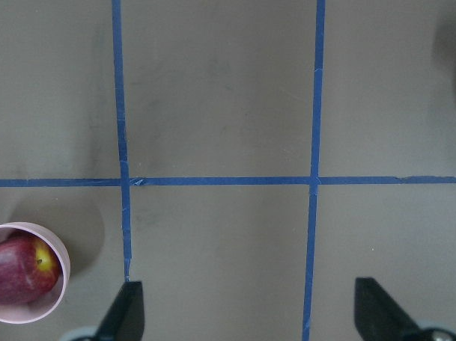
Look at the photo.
If I want the jaws centered on the pink bowl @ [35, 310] vertically in the wrist view, how far up or down do I go? Roughly is fine. -> 0.14 metres down
Does the end effector need a leftward or rightward shift to align with the apple? -> left
Where is the pink bowl left-right relative to the gripper fingers, and how far? Roughly is fine. -> 0.23 metres left
How much further along its pointing direction must the tool tip go to reach the level of the pink bowl? Roughly is fine. -> approximately 0.23 metres
